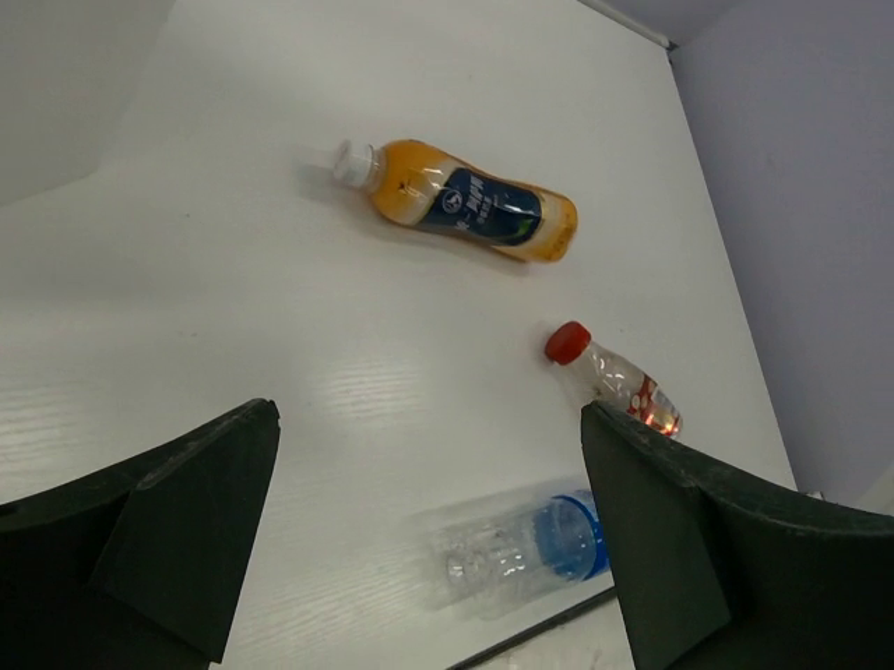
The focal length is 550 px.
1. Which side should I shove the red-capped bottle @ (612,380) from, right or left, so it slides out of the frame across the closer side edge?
Left.
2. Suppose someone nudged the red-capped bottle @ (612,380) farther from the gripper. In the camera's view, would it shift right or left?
Right.
